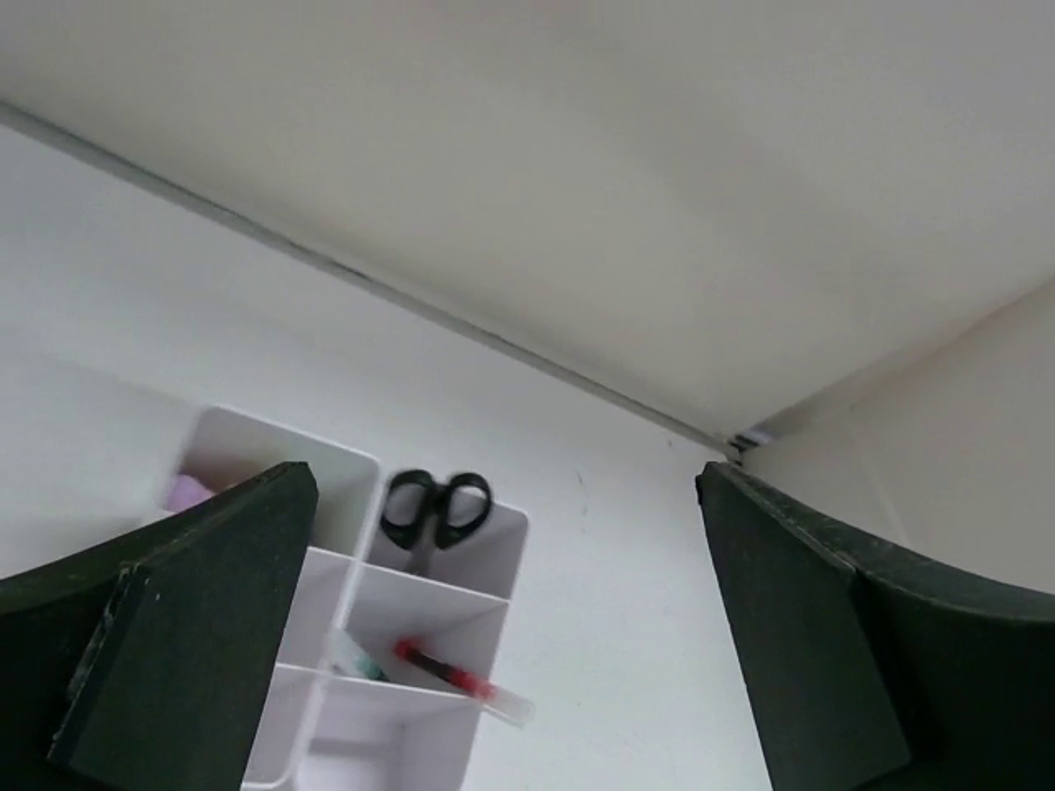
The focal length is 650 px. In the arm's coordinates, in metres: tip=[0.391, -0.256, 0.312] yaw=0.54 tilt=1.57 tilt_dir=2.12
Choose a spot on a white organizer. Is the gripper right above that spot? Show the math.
White organizer: pixel (360, 734)
Going straight down, the gripper lands at: (166, 725)
Error right in the image ≈ 0.107 m
Error up in the image ≈ 0.009 m
Image right, in the arm's axes = (cos(yaw), sin(yaw)) = (cos(0.54), sin(0.54)) = (0.858, 0.514)
Image up, in the arm's axes = (-sin(yaw), cos(yaw)) = (-0.514, 0.858)
Move = error right × image right + error up × image up = 0.107 × (0.858, 0.514) + 0.009 × (-0.514, 0.858) = (0.087, 0.063) m
New position = tip + move = (0.391, -0.256) + (0.087, 0.063) = (0.478, -0.193) m
Distance to move = √(0.087² + 0.063²) = 0.107 m
Lined up (within 0.02 m)? 0.107 ≥ 0.02, so no
